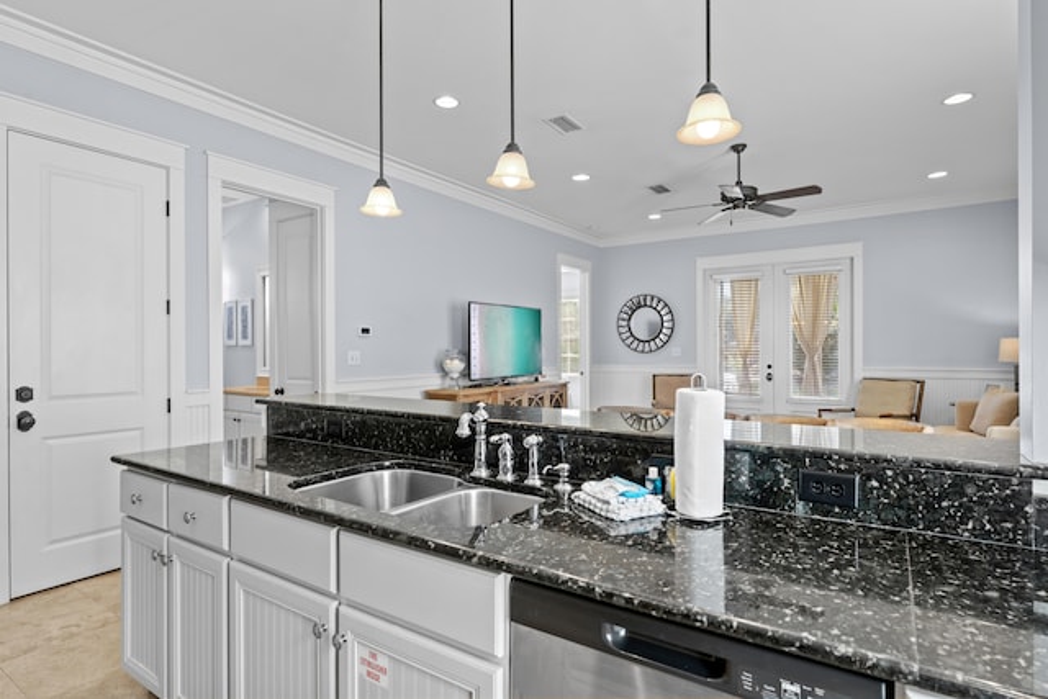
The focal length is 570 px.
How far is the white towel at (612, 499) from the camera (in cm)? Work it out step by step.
Edges: (581, 485), (663, 515)
Physical size ≈ 20.6 cm
Size in pixels = √((663 - 581)² + (515 - 485)²) = 87 px
Distance = focal length × physical size / size in pixels = 570 × 20.6 / 87 = 135.0 cm
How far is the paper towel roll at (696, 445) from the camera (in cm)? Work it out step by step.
Edges: (699, 387), (699, 520)
Physical size ≈ 30.4 cm
Size in pixels = 520 - 387 = 133 px
Distance = focal length × physical size / size in pixels = 570 × 30.4 / 133 = 130.3 cm
